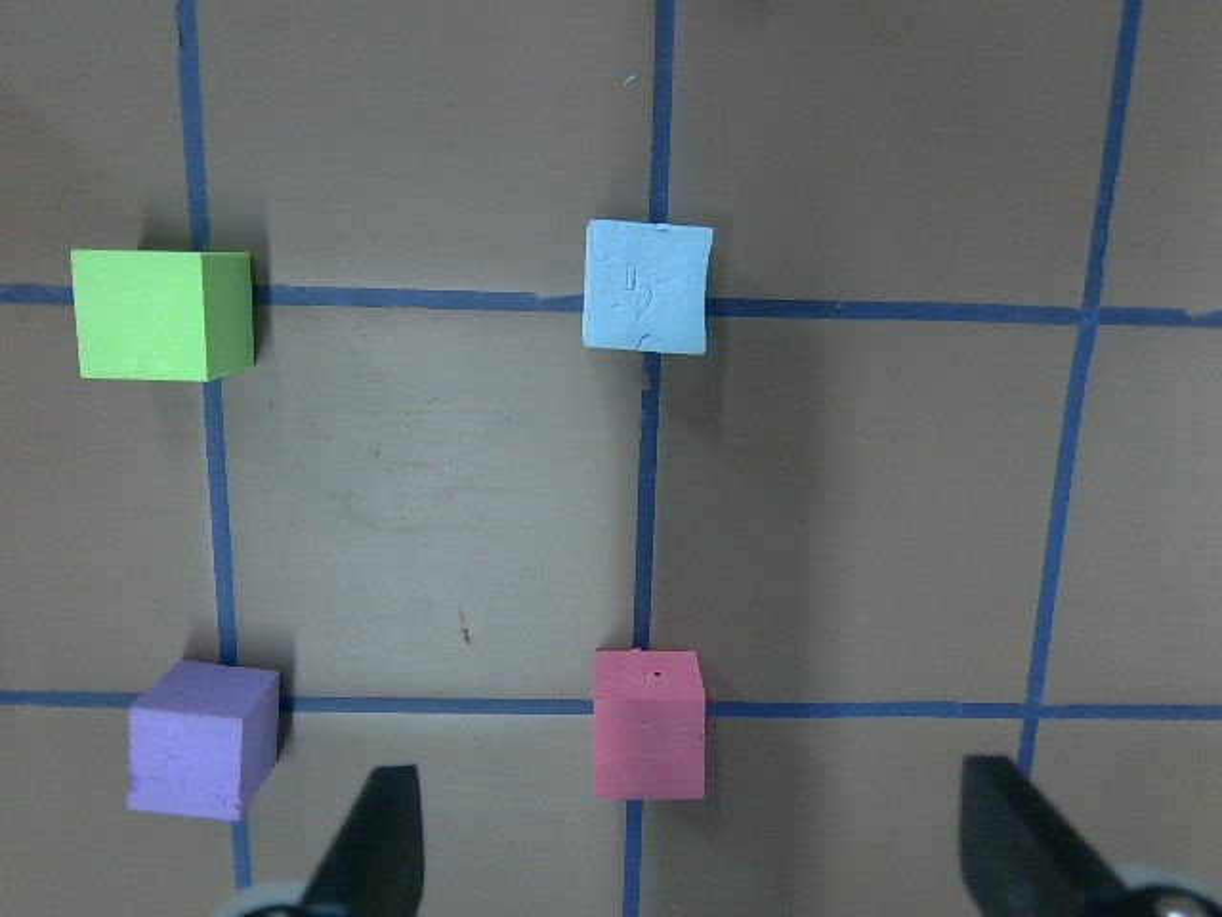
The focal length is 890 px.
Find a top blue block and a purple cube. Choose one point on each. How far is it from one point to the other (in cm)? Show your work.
Top blue block: pixel (646, 268), depth ~ 41.8 cm
Purple cube: pixel (201, 726), depth ~ 46.0 cm
Offset in the image plane ~ 32.4 cm
Depth offset = 46.0 - 41.8 = 4.2 cm
Distance = sqrt(offset in the image plane**2 + depth offset**2) = sqrt(32.4**2 + 4.2**2) = 32.7 cm
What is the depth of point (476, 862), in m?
0.55
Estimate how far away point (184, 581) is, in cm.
50.6
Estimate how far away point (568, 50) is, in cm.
45.2
